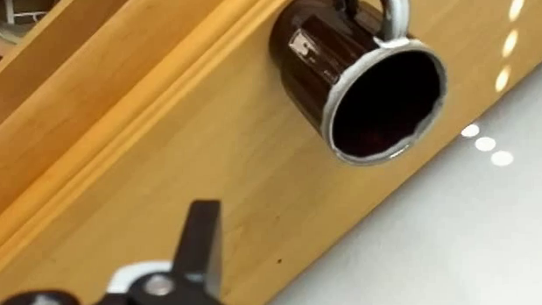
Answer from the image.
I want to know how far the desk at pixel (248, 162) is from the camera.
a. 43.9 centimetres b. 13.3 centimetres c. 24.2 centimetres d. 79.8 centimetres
a.
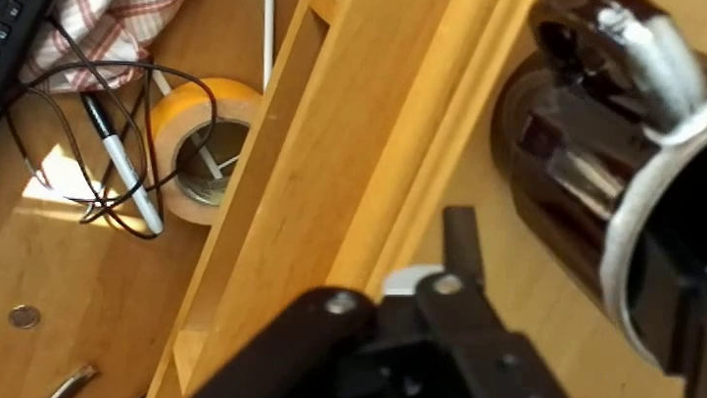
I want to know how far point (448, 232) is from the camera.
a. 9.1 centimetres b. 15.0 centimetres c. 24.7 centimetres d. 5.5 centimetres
b.
